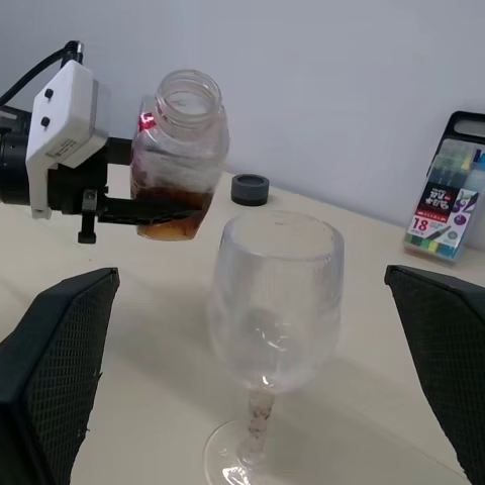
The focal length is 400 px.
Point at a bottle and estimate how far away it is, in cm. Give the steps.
Pixel: (179, 151)
Edges: (133, 145), (223, 166)
Size in pixels = sqrt((223 - 133)**2 + (166 - 145)**2) = 92 px
True size ~ 5.8 cm
Depth = focal length * true size / size in pixels = 400 * 5.8 / 92 = 25.2 cm
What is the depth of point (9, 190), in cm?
25.3
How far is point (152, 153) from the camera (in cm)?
23.7
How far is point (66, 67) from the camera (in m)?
0.217
